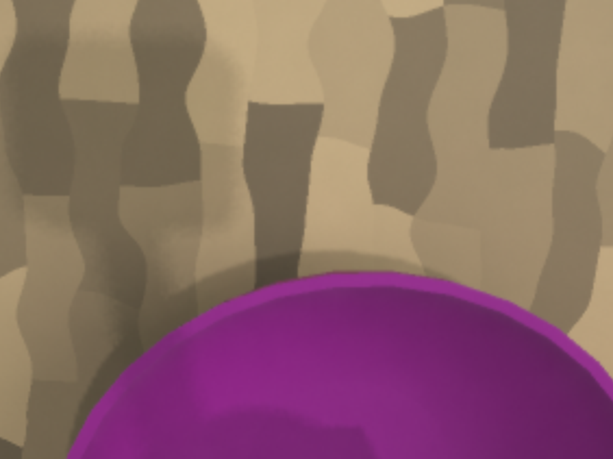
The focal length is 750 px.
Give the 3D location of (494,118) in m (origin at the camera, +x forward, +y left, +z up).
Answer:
(0.195, -0.049, 0.029)

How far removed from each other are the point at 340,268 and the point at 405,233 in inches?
0.79

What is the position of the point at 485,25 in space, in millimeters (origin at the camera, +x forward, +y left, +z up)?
(189, -45, 51)

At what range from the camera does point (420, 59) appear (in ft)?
0.626

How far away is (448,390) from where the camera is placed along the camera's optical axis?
0.210 metres

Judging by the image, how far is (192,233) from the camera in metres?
0.201

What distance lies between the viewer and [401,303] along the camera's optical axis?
187mm

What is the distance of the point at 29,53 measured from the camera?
0.189 m

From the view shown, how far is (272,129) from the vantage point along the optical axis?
0.195 metres

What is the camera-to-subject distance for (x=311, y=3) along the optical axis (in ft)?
0.614

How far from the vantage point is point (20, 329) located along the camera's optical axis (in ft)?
0.681
